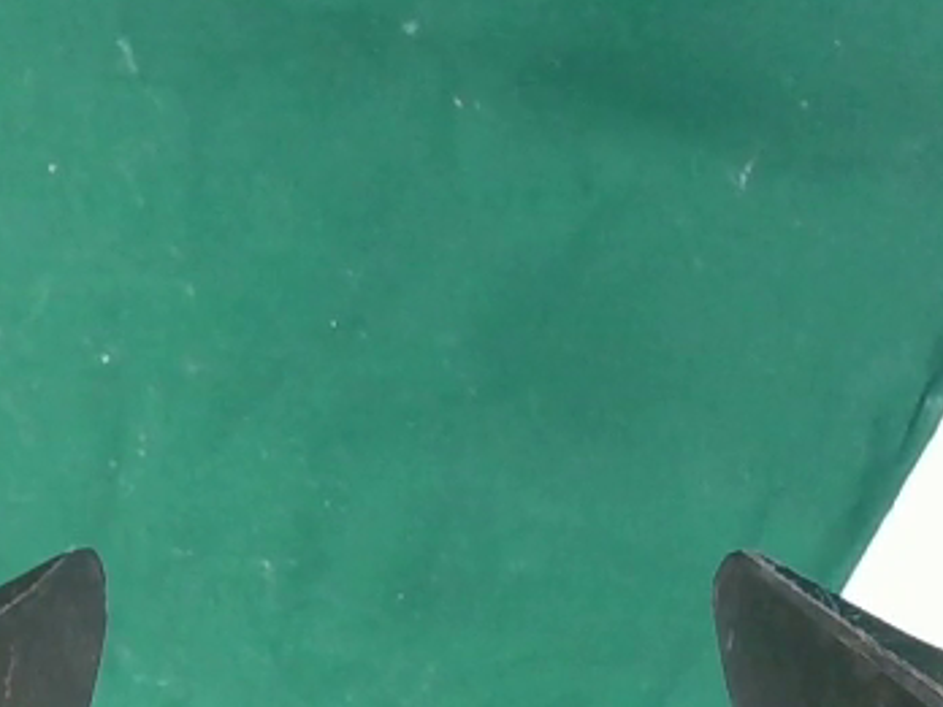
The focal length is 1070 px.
The lateral move that lines the hand up with the green cloth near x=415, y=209 is 1 millimetre right.
The forward offset of the green cloth from the gripper's fingertips along the approach axis is 101 millimetres.
